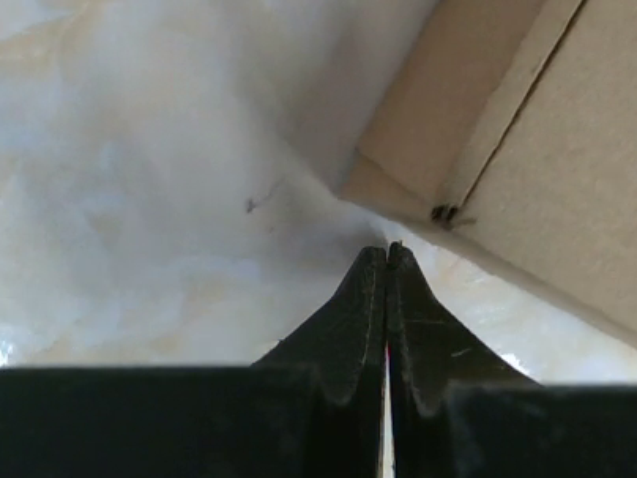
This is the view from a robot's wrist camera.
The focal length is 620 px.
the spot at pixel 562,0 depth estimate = 4 in
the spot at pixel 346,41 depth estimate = 5 in
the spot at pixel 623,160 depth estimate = 4 in
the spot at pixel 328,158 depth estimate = 6 in
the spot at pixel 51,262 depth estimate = 5 in
